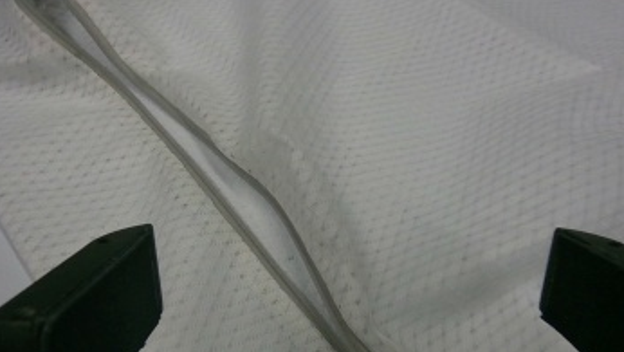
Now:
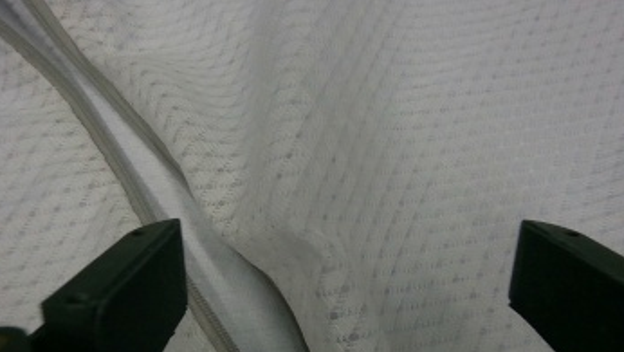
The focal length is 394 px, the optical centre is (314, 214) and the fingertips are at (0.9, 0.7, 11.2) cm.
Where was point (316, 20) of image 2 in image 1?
[280, 40]
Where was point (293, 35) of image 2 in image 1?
[267, 51]
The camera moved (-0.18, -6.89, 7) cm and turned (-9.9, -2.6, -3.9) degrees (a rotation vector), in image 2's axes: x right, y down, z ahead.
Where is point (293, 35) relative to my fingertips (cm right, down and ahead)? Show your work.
Same point in image 1: (267, 51)
Lens distortion: small
Without the rotation = (267, 51) rotated by (9.9, 2.6, 3.9) degrees = (296, -37)
Shift in y = -37 − 35 = -72 px
Pixels from centre = -37 − 214 = -251 px
Depth = (focal length × move down − pixels from centre × move ahead) / shift = (394 × (-6.89) − (-251) × 7) / (-72) = (-2714.66 − (-1757)) / (-72) = -957.66 / (-72) = 13.3 cm
Right of the camera = (x − centre x) × depth / focal length = (293 − 314) × 13.3 / 394 = -0.7 cm
Down from the camera = (y − centre y) × depth / focal length = (35 − 214) × 13.3 / 394 = -6.0 cm
From the fingertips = (right, down, depth) − fingertips = (-0.7, -6.0, 13.3) − (0.9, 0.7, 11.2) = (-1.6, -6.7, 2.1) cm
Between the fingers? no
